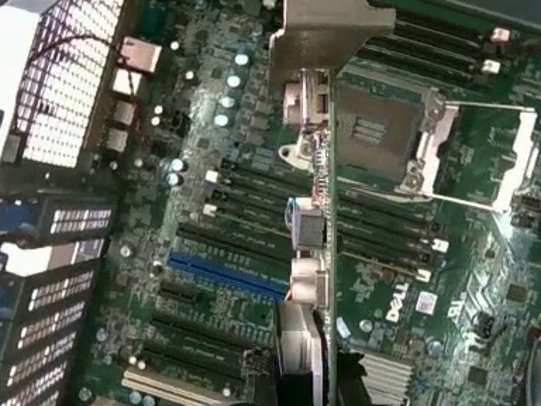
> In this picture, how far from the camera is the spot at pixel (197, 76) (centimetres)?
That's 36.5 centimetres.
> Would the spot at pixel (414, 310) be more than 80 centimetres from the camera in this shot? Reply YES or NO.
NO
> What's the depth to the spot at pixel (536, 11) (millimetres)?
330 millimetres.
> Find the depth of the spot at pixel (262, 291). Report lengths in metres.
It's about 0.355 metres away.
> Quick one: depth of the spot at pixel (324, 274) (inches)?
The spot at pixel (324, 274) sits about 5.9 inches away.
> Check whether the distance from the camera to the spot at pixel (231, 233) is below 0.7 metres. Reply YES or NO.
YES
